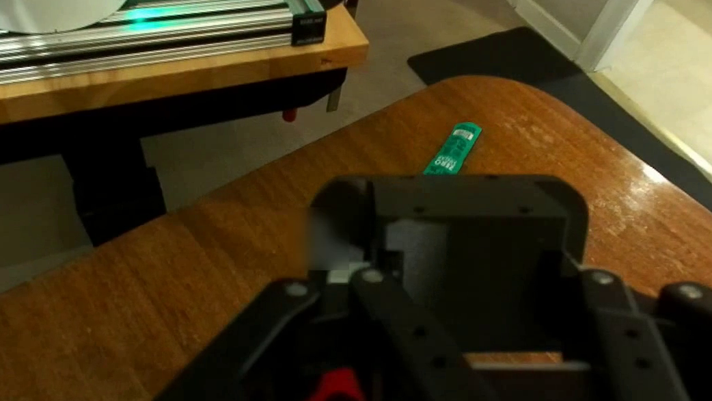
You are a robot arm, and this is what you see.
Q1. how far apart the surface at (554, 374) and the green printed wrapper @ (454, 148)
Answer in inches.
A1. Around 19.9 in, point to point.

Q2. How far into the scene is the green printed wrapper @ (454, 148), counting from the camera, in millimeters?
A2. Close to 585 mm.

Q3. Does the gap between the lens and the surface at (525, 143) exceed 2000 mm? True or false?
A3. False

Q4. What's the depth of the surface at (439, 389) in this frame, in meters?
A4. Close to 0.079 m.

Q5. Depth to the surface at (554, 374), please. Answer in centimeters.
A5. Maybe 9.4 cm.

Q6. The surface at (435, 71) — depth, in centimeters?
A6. That's 206.6 cm.

